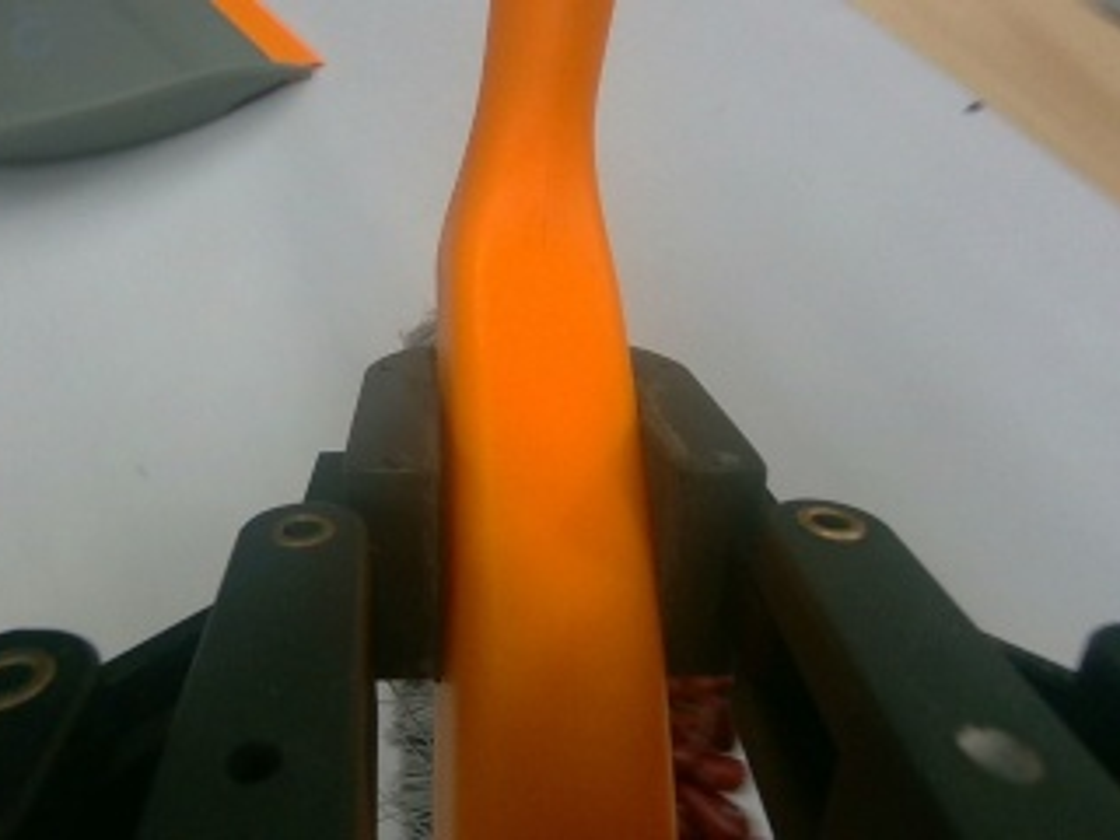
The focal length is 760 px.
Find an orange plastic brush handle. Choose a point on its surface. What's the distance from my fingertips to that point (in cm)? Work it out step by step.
Where the fingertips would meet: pixel (524, 463), depth ≈ 11.2 cm
Orange plastic brush handle: pixel (551, 740), depth ≈ 7.5 cm
Forward = object depth − fingertip depth = 7.5 − 11.2 = -3.7 cm
Right of the fingertips ≈ 0.0 cm
Down from the fingertips ≈ 2.5 cm
Straight-line distance = √(forward² + right² + down²) = √((-3.7)² + 0.0² + 2.5²) = 4.5 cm
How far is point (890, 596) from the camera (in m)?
0.062
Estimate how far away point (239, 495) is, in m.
0.200
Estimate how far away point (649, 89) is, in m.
0.258
